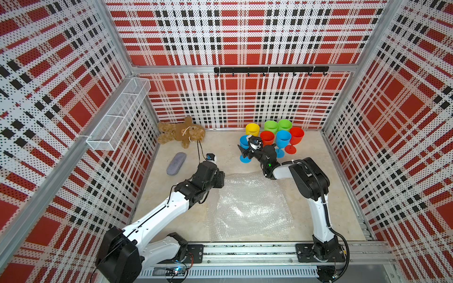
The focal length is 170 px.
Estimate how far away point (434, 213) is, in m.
0.587
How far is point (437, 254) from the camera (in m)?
0.580
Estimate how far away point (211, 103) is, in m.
1.120
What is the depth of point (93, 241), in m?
0.682
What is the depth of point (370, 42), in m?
0.812
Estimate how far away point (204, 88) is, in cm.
103.3
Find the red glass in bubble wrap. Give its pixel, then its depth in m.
(296, 135), 0.989 m
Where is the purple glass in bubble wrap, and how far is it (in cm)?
(177, 160), 103.5 cm
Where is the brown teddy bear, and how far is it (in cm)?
(187, 132), 111.6 cm
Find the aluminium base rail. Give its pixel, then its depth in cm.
(275, 261), 74.2 cm
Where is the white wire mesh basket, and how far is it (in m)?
(107, 136), 0.696 m
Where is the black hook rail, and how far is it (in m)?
(310, 69), 0.904 m
